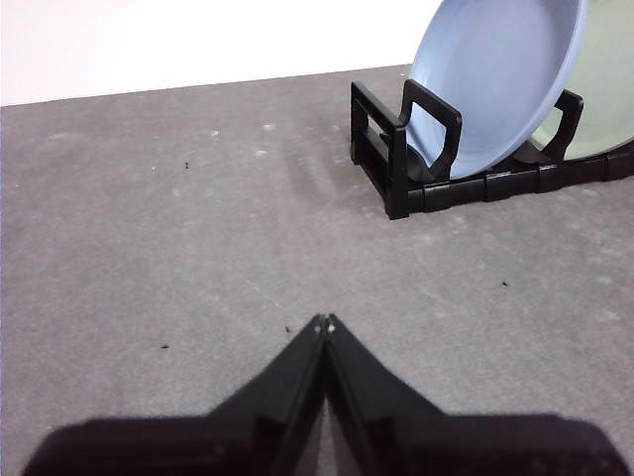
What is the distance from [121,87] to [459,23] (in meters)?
0.494

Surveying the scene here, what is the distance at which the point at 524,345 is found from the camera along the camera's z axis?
255mm

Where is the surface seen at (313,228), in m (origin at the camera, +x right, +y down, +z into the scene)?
(-0.009, -0.008, 0.359)

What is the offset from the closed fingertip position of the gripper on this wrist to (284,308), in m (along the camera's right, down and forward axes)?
(-0.025, 0.018, 0.153)

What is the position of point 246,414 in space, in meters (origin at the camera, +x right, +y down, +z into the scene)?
(-0.014, 0.030, 0.078)

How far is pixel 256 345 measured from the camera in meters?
0.263

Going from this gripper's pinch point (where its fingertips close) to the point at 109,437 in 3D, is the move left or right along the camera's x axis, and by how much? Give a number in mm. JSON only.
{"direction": "left", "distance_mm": 26}

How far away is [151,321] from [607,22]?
445 mm

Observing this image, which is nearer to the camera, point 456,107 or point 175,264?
point 175,264

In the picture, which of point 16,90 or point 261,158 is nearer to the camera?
point 261,158

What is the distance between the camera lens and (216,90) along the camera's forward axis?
653 mm

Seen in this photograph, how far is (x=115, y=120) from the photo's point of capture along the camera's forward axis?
0.570 m

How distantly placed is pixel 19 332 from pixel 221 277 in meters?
0.125

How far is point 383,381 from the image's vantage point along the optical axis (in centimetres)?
9.0

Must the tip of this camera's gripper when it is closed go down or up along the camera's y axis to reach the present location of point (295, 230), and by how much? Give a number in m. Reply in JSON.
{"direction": "up", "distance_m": 0.033}

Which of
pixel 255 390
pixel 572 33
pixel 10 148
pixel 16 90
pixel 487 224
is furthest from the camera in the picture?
pixel 16 90

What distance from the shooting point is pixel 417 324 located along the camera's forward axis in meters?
0.272

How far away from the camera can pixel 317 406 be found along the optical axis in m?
0.110

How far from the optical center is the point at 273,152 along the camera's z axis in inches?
18.89

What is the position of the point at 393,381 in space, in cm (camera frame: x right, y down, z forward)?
(1.4, 2.9, 9.1)

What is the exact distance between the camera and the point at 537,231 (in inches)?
13.55

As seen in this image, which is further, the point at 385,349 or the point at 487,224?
the point at 487,224

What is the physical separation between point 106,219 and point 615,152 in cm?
44.0

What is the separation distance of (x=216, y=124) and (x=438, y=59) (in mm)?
268

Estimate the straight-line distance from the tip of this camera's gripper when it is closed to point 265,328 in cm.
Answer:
14.7

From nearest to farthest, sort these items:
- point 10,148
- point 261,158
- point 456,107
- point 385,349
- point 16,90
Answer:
1. point 385,349
2. point 456,107
3. point 261,158
4. point 10,148
5. point 16,90

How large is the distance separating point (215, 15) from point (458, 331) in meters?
0.578
